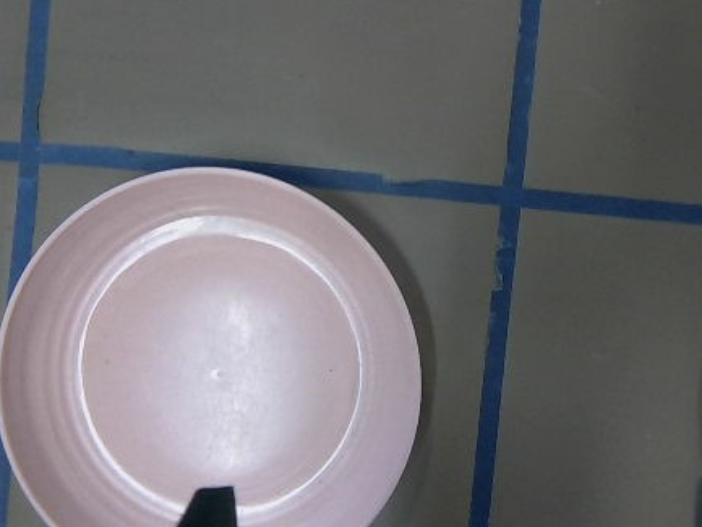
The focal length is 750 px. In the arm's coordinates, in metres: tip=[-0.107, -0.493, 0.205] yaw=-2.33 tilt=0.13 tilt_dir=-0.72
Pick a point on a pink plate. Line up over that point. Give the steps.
Pink plate: at (206, 331)
Spot straight below the gripper: (434, 350)
Offset right in the image ≈ -0.115 m
Offset up in the image ≈ 0.012 m
Image right, in the arm's axes = (cos(yaw), sin(yaw)) = (cos(-2.33), sin(-2.33)) = (-0.688, -0.725)
Image up, in the arm's axes = (-sin(yaw), cos(yaw)) = (0.725, -0.688)
Move = offset right × image right + offset up × image up = -0.115 × (-0.688, -0.725) + 0.012 × (0.725, -0.688) = (0.088, 0.075) m
Goal = tip + move = (-0.107, -0.493) + (0.088, 0.075) = (-0.019, -0.418) m
Distance to move = √(0.088² + 0.075²) = 0.116 m
Lined up already (within 0.02 m)? 0.116 ≥ 0.02, so no
